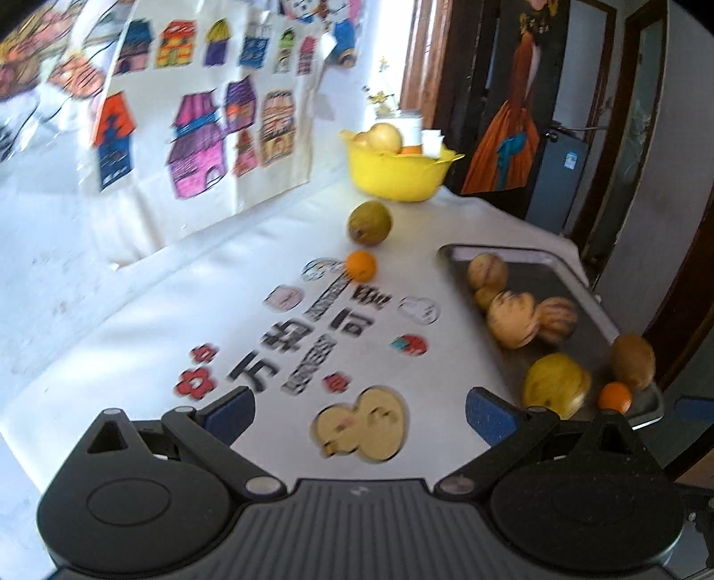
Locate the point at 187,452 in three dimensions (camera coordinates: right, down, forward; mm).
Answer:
(-44, 36, 71)

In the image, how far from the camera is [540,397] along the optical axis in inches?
8.05

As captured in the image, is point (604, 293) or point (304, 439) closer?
point (304, 439)

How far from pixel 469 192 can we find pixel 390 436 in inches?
37.75

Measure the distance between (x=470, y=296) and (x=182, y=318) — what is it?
0.283m

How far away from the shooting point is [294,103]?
39.1 centimetres

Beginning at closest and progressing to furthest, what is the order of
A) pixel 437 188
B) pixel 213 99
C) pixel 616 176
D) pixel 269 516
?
pixel 269 516
pixel 213 99
pixel 437 188
pixel 616 176

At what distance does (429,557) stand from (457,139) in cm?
93.0

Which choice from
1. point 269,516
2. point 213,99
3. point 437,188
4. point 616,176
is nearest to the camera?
point 269,516

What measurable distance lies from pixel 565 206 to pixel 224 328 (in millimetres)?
2054

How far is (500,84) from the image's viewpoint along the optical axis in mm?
766

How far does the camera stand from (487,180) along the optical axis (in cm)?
102.1

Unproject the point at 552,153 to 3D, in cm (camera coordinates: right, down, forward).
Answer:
(106.5, -86.7, 145.4)

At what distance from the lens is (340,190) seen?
1.856ft

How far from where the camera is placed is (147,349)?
0.759 ft

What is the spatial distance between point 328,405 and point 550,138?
1540mm

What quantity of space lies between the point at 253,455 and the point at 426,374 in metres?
0.146

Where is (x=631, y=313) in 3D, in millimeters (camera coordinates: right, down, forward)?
(1107, 12, 1016)

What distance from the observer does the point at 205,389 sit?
21.6 centimetres

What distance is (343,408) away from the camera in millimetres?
223

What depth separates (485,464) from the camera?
2.63 inches

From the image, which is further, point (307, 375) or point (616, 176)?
point (616, 176)

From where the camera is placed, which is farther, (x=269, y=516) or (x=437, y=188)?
(x=437, y=188)
